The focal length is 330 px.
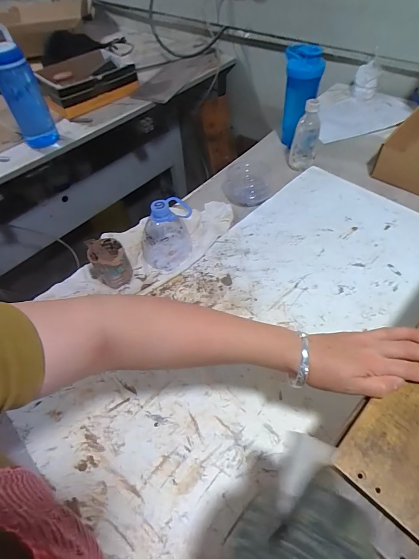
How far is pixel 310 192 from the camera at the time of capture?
0.770 metres

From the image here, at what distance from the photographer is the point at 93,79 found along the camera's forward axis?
1.175 m

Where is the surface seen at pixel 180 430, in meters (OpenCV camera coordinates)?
(-0.041, 0.214, 0.463)

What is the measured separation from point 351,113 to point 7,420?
45.28 inches

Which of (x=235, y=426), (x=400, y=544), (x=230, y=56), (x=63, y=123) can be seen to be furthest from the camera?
(x=230, y=56)

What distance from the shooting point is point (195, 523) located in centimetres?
39.5

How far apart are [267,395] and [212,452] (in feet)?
0.368

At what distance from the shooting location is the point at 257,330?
0.355m

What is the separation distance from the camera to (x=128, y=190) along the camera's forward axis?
1.824 meters

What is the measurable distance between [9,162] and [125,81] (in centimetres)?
52.9

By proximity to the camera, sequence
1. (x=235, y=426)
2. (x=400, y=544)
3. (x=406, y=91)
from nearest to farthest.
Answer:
(x=400, y=544) < (x=235, y=426) < (x=406, y=91)

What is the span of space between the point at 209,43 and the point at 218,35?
0.047m

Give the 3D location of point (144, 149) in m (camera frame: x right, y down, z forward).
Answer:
(-0.351, -0.700, 1.764)

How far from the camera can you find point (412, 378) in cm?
33.3

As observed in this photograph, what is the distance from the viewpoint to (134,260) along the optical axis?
66.1 cm

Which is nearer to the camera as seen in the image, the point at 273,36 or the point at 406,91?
the point at 406,91

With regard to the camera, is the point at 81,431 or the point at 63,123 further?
the point at 63,123

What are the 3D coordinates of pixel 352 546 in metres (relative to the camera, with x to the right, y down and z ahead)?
(0.093, 0.174, 0.213)

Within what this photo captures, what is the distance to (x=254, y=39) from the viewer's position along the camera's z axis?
1290 millimetres

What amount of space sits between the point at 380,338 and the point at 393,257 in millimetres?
340

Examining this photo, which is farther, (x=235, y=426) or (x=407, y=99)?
(x=407, y=99)

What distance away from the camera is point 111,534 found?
392mm

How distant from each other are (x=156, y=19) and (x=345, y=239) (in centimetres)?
158.6
